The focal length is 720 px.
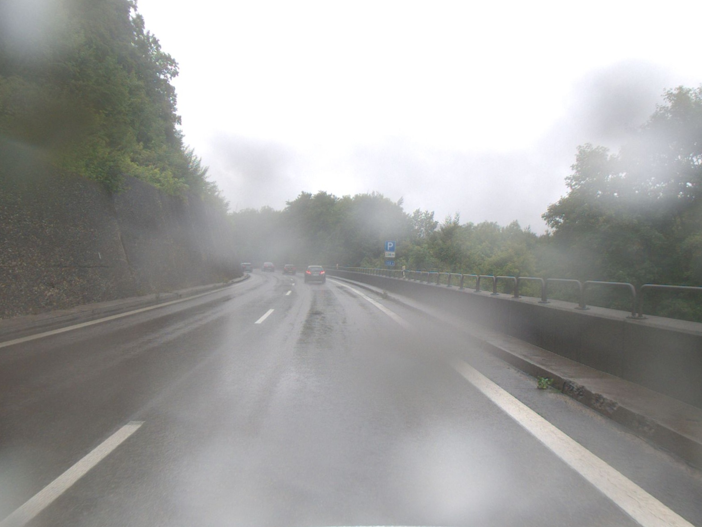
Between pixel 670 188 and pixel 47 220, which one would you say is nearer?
pixel 47 220

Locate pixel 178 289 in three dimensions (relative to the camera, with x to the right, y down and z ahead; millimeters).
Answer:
(-8622, 1227, 36081)

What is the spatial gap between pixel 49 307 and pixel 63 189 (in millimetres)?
5036

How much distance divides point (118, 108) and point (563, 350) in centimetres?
5733

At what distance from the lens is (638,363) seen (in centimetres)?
852

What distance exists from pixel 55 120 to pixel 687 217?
90.0 ft

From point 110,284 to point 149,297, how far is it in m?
3.27

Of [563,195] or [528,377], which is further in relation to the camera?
[563,195]

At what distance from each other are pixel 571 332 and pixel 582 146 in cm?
2450

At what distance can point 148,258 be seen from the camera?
103ft

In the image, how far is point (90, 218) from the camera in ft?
81.6

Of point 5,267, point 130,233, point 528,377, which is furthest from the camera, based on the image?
point 130,233

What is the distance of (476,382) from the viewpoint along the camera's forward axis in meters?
9.59

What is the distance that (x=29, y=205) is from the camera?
1956 cm

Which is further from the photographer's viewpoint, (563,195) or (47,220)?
(563,195)

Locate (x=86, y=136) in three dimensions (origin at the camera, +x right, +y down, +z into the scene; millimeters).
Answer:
(-12022, -5504, 32787)

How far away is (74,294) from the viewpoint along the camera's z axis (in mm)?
21139

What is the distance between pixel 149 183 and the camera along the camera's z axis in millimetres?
38307

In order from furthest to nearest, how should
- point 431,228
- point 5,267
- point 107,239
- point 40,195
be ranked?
point 431,228 > point 107,239 > point 40,195 > point 5,267

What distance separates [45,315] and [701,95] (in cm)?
2785

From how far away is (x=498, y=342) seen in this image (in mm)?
12658

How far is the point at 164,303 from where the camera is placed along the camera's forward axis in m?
26.3

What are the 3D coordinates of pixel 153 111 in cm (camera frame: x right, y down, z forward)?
(-1926, -1410, 7018)
